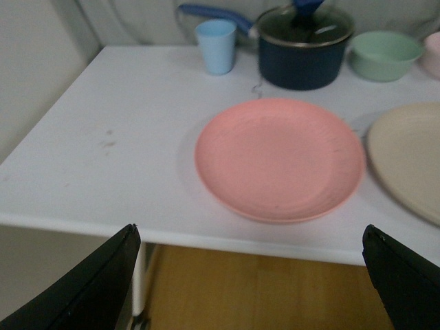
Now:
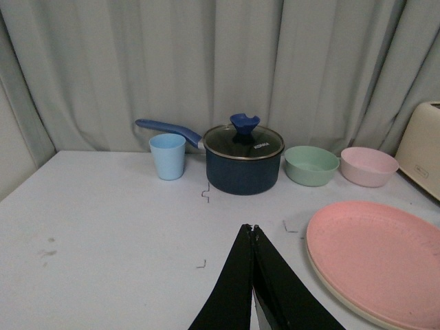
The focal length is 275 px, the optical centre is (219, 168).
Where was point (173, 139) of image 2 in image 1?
[222, 26]
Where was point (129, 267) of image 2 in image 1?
[182, 159]
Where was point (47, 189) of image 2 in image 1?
[98, 85]
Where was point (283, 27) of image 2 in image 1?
out of view
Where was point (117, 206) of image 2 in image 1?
[167, 102]
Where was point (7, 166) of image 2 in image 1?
[59, 61]
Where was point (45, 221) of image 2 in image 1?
[101, 116]
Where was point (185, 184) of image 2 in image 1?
[235, 79]
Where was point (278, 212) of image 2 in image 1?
[337, 110]
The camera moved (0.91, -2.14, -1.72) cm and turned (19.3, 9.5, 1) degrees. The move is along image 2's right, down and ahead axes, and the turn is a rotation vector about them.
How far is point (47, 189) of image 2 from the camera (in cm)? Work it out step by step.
Match in image 1: (98, 85)
Lens distortion: small
With the camera's turn undone = (98, 85) rotated by (-19.3, -9.5, -1) degrees = (45, 180)
Disparity in y = 180 − 189 = -9 px, too small to triangulate
Estimated depth ≈ 56.5 cm
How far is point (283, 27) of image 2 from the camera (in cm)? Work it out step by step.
Match in image 1: out of view, so can't triangulate
Estimated depth ≈ 51.0 cm
